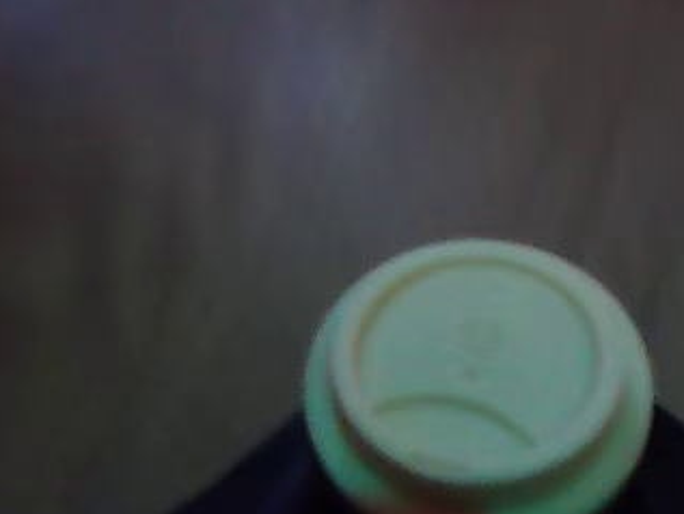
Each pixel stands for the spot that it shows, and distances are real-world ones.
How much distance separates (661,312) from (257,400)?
0.234ft

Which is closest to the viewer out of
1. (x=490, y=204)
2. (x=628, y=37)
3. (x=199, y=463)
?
(x=199, y=463)

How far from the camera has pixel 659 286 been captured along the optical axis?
17.2cm

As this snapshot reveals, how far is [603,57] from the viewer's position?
207 mm

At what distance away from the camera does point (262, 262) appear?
0.593 ft

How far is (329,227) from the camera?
0.18 m

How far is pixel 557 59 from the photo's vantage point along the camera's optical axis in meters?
0.21

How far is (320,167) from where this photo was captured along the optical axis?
7.60 inches

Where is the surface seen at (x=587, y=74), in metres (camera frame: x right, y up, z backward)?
(0.053, 0.039, -0.204)

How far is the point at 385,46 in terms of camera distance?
8.36 inches

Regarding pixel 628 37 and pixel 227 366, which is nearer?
pixel 227 366

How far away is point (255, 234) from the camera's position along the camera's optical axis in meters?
0.18

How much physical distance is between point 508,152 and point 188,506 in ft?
0.39

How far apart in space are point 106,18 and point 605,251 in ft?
0.40

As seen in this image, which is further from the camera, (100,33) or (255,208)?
(100,33)

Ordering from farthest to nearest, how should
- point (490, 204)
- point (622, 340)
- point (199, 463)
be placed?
1. point (490, 204)
2. point (199, 463)
3. point (622, 340)

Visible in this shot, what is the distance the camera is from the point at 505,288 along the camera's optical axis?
102mm

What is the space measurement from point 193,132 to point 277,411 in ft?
0.21

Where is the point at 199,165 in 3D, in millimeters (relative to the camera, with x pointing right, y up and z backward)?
(-28, 18, -195)

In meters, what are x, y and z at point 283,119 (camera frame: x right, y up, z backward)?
(-0.012, 0.028, -0.201)

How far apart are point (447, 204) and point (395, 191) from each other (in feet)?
0.04

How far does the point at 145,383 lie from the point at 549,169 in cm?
8.5

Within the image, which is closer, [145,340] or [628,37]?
[145,340]
